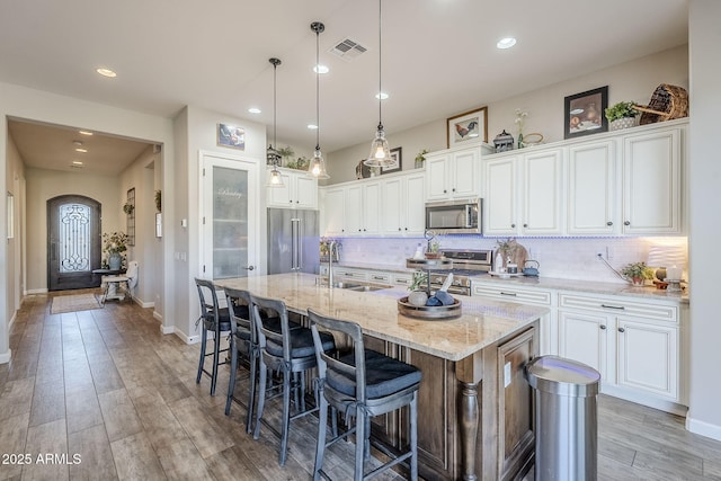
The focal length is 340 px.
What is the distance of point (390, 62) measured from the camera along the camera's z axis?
3.33 metres

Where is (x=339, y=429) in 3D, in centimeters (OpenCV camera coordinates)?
(-15, 136, 247)

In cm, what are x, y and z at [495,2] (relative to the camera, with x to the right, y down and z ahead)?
(97, -172, 249)

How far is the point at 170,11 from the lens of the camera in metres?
2.58

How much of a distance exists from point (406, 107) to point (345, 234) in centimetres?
241

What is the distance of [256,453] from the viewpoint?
224cm

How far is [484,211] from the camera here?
416 cm

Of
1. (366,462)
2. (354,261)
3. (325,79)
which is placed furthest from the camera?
(354,261)

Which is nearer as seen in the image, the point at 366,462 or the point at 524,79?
the point at 366,462

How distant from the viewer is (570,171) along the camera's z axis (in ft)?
11.3

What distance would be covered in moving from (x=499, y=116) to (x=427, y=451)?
3.85 m

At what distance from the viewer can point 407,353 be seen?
2049 mm

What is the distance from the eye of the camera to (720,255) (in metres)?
2.32

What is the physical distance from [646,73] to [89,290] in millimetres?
11606

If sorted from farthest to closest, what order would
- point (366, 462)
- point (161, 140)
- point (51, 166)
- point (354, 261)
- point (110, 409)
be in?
point (51, 166) → point (354, 261) → point (161, 140) → point (110, 409) → point (366, 462)

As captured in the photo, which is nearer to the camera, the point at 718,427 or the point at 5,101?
the point at 718,427

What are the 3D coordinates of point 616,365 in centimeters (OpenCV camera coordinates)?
(215, 105, 289)

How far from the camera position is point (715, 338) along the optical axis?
7.69 ft

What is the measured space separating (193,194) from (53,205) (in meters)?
6.84

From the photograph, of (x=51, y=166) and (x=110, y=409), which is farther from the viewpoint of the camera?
(x=51, y=166)

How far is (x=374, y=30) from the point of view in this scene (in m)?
2.83

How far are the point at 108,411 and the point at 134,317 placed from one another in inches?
149

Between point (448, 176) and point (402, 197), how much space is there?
2.87 ft
